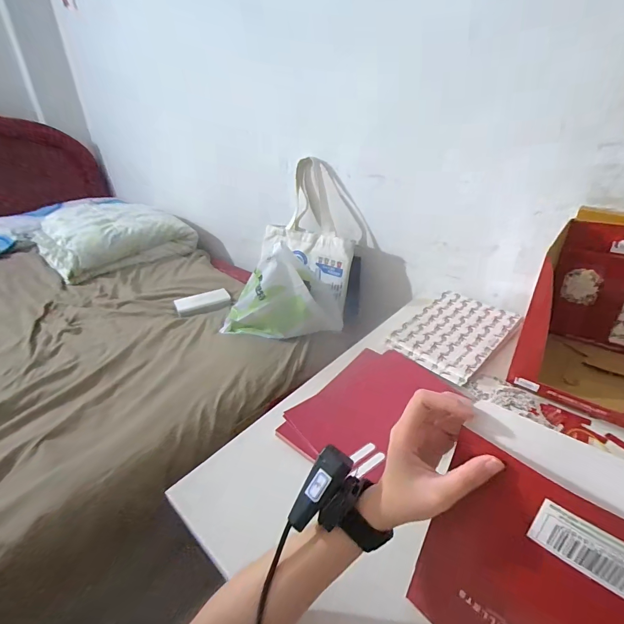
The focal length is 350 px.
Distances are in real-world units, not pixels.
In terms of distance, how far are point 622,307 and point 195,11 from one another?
178.6 centimetres

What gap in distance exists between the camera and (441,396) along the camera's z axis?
268 millimetres

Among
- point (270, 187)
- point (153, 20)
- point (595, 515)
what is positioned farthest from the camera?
point (270, 187)

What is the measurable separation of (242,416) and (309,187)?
723mm

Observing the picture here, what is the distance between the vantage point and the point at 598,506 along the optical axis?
0.738 ft

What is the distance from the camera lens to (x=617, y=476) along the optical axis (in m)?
0.224

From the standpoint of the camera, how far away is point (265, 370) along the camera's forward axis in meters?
0.842

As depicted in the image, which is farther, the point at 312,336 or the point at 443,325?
the point at 312,336

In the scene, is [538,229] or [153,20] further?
[153,20]

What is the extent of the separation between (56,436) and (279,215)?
1.343 meters

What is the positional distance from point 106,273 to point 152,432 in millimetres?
840

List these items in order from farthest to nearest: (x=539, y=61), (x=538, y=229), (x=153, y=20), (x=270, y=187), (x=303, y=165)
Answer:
(x=270, y=187), (x=153, y=20), (x=303, y=165), (x=538, y=229), (x=539, y=61)

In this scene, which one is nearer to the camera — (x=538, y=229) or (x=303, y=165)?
(x=538, y=229)

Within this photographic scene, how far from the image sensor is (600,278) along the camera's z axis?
2.128 ft

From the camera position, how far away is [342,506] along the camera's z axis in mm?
293

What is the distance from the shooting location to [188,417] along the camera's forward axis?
728 millimetres

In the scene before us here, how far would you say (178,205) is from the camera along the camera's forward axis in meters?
1.441

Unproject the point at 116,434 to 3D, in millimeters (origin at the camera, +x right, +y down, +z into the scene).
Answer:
(-390, 243, 691)

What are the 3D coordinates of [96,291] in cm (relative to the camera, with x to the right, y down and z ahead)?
(-77.2, -7.5, 124.4)

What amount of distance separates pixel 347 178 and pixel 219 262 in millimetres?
800

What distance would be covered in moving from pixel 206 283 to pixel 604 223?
42.00 inches

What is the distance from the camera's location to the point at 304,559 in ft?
0.988

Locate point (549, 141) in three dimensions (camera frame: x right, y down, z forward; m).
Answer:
(0.455, -0.326, 0.665)
